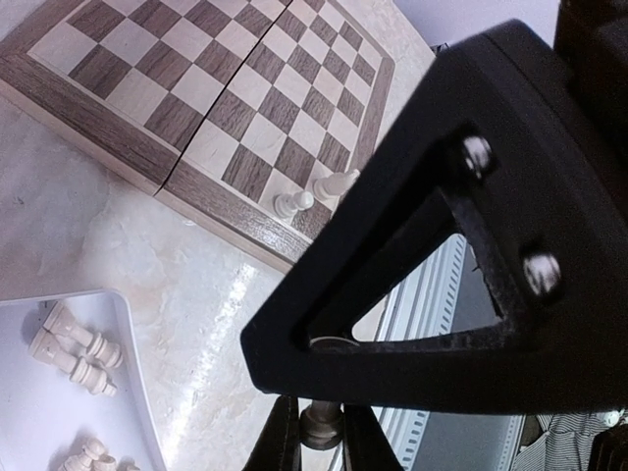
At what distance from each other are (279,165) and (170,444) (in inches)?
8.06

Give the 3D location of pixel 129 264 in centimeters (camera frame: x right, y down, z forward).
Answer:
(-11.2, 1.7, 18.8)

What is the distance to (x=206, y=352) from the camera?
0.693ft

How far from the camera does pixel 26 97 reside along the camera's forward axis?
135 mm

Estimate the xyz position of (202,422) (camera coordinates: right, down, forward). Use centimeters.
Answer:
(-7.5, 12.3, 19.9)

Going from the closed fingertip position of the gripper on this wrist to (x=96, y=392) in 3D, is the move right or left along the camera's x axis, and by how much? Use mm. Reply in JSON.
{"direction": "left", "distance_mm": 120}

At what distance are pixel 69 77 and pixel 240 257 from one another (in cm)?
16.6

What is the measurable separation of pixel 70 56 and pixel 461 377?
23.4 cm

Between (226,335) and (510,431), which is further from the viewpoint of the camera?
(510,431)

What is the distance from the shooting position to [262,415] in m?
0.229

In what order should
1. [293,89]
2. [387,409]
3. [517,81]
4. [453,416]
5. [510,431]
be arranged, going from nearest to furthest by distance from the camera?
[517,81]
[293,89]
[387,409]
[453,416]
[510,431]

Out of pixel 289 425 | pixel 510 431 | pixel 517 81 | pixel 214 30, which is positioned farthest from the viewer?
pixel 510 431

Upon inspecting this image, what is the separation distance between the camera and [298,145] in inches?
10.04

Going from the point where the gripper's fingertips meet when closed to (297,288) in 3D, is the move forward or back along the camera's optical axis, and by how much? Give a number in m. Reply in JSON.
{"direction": "back", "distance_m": 0.034}

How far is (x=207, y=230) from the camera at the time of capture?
0.736 feet

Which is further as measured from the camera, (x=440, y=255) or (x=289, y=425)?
(x=440, y=255)

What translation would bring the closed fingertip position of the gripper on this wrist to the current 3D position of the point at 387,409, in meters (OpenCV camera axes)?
(0.070, 0.122, 0.217)

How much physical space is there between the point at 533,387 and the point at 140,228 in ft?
0.691

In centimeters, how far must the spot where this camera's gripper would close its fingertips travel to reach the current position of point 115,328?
14.3

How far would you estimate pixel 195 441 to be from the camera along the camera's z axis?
0.193m

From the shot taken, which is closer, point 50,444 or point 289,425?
point 289,425

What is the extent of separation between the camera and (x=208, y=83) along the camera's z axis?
0.211 metres

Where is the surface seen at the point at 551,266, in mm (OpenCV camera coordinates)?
(31, 4, 38)

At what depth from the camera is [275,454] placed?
0.062m

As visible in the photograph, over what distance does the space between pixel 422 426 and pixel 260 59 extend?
404mm

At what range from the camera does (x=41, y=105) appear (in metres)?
0.141

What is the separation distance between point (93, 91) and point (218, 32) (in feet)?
0.349
